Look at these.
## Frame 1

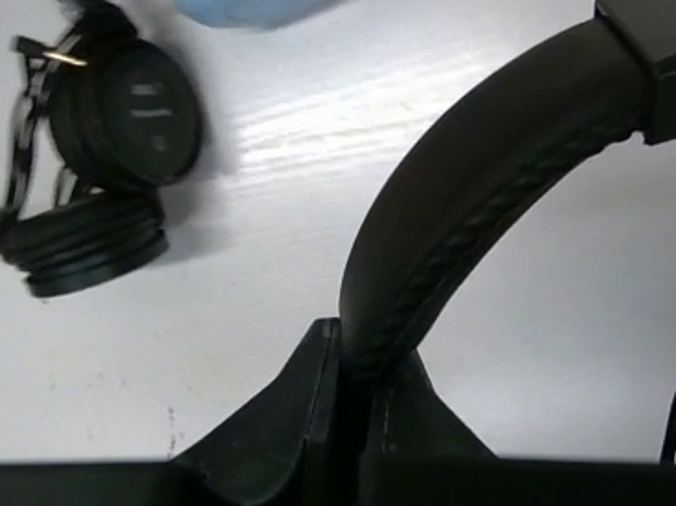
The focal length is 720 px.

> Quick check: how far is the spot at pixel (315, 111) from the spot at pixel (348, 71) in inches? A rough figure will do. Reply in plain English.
About 1 inch apart.
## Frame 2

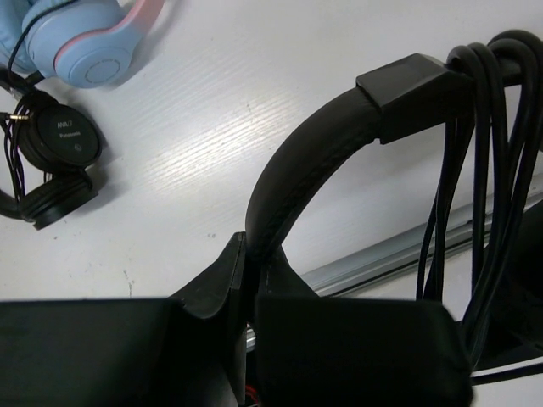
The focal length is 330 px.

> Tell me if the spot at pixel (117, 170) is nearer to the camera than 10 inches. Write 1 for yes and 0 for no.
0
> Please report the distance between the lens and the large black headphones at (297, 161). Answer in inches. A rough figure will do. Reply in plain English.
Depth: 4 inches.
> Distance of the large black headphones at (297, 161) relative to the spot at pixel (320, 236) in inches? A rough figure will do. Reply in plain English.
Around 11 inches, point to point.
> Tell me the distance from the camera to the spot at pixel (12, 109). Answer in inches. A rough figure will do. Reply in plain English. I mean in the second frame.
14 inches.
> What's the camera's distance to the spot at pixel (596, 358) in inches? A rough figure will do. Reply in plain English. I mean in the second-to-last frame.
The depth is 13 inches.
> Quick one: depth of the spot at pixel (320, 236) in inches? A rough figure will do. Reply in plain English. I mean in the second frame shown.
Somewhere near 14 inches.
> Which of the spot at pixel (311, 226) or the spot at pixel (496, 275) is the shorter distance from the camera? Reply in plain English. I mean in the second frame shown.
The spot at pixel (496, 275) is the nearer one.
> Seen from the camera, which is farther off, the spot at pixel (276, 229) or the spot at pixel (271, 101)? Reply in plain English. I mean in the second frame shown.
the spot at pixel (271, 101)
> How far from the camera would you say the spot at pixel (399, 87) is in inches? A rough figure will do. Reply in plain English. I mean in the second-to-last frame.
Maybe 13 inches.
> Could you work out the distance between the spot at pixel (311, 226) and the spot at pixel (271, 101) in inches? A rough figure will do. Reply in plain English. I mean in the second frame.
Roughly 5 inches.
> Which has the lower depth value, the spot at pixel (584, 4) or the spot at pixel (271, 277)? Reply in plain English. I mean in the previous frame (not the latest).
Going with the spot at pixel (584, 4).
